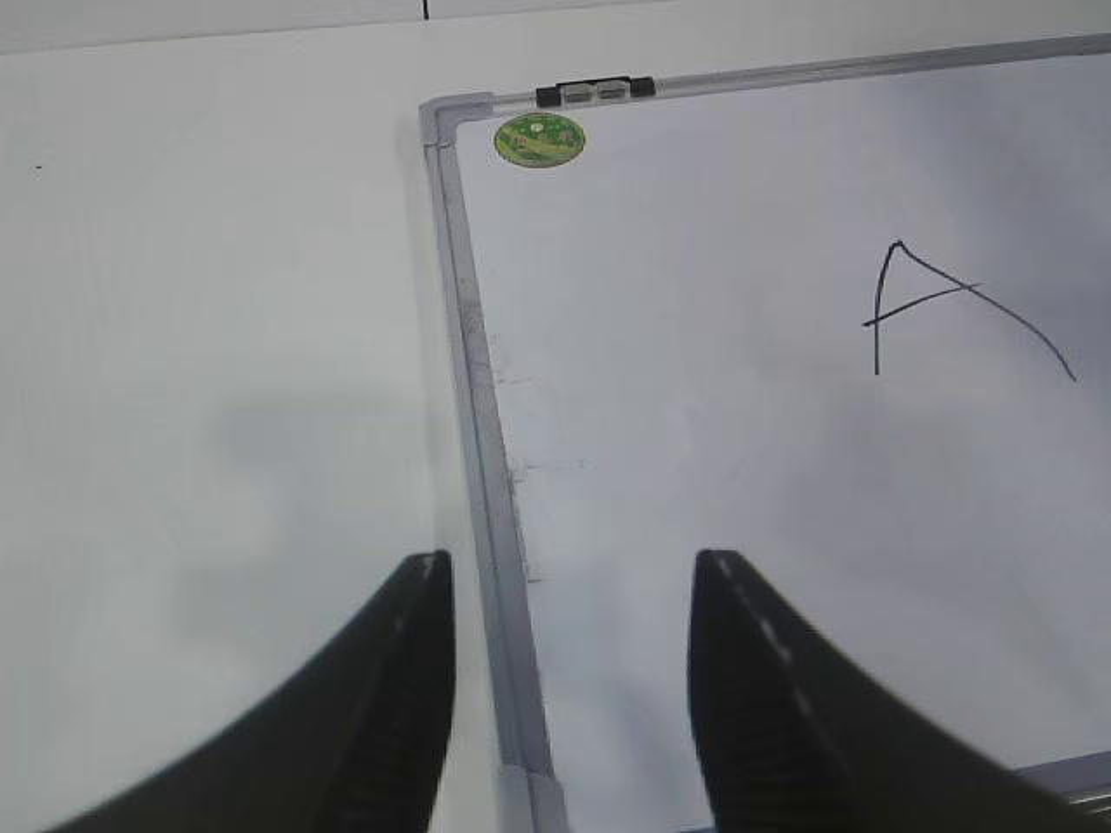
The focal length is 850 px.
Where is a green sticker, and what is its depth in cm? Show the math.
Position in the image: (539, 139)
Edge pixels: (495, 140), (584, 140)
Apparent size = 584 - 495 = 89 px
Real size ~ 5.4 cm
Depth = focal length * real size / apparent size = 850 * 5.4 / 89 = 51.6 cm
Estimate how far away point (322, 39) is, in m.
0.60
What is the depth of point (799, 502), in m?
0.36
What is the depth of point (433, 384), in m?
0.40
